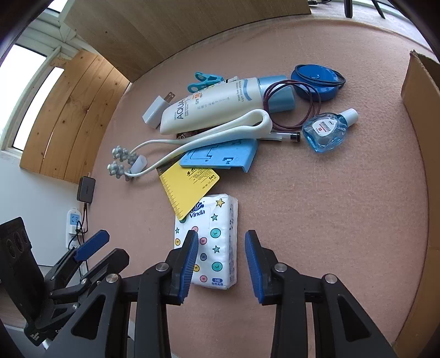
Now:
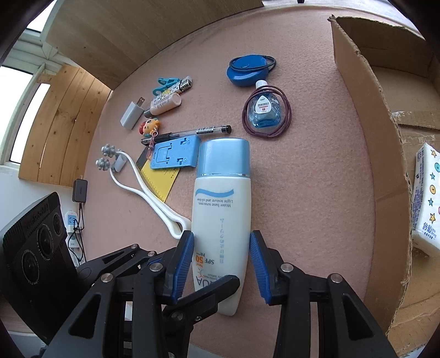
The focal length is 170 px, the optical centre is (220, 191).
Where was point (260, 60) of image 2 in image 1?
[331, 74]
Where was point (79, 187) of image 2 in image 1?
[85, 185]
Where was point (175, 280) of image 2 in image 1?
on the gripper
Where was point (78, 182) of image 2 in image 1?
[85, 180]
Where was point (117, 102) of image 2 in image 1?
[137, 96]
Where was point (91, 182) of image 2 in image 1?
[100, 182]
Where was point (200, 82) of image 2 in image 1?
hidden
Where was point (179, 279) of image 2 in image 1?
on the gripper
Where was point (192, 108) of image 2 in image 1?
hidden
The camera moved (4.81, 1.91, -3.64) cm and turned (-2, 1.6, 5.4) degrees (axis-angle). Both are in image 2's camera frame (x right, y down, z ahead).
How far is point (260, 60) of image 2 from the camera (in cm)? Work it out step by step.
Match in image 1: (331, 74)
Lens distortion: too large to triangulate
Depth by eye ~ 14.5 cm
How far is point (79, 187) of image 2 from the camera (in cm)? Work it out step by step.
Match in image 1: (85, 185)
Lens distortion: too large to triangulate
Depth by eye ~ 35.9 cm
